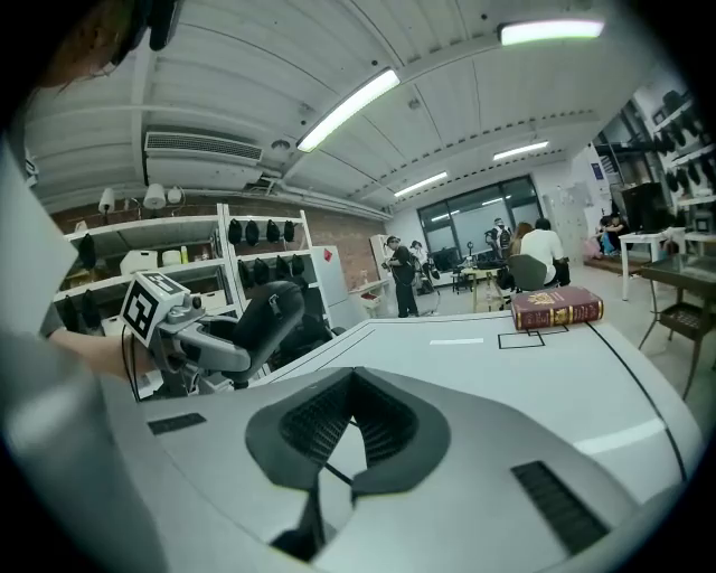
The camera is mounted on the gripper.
- nearer to lens (pixel x=318, y=264 / pixel x=354, y=202): Pixel x=318, y=264.
- camera range to pixel x=252, y=156: 5.0 feet.
- line length pixel x=294, y=193 to pixel x=318, y=264: 4.6 feet.
